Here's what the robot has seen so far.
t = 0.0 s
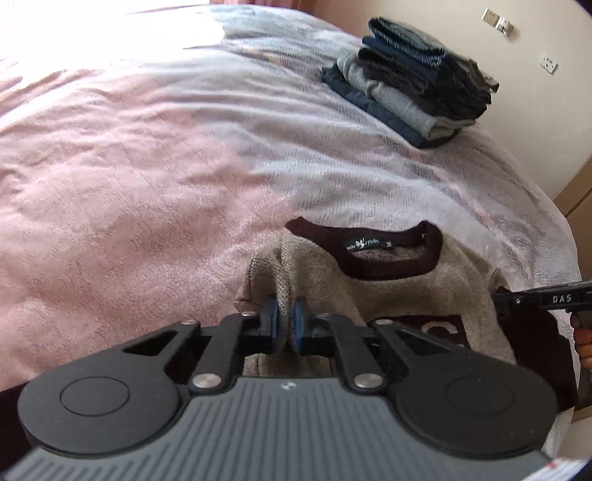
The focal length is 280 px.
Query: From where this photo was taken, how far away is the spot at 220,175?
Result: 0.283 m
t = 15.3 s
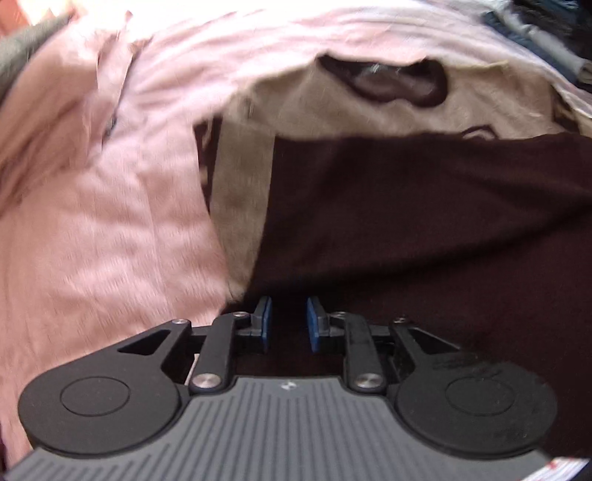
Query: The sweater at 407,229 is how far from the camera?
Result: 0.172 m
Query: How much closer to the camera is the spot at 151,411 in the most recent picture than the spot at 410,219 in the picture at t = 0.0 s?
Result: 0.254 m
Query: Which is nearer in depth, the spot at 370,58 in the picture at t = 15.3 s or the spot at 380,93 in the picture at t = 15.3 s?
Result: the spot at 380,93 in the picture at t = 15.3 s
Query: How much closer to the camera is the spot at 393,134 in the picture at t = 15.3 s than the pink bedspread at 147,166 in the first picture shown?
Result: 0.054 m
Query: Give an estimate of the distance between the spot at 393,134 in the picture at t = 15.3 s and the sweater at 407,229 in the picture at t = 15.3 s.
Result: 0.094 m
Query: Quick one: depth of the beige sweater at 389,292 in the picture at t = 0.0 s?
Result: 0.188 m
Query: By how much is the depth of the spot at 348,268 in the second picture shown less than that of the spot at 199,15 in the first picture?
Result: 0.459 m
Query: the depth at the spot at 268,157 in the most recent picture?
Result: 0.204 m
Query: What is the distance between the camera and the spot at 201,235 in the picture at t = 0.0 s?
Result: 0.238 m
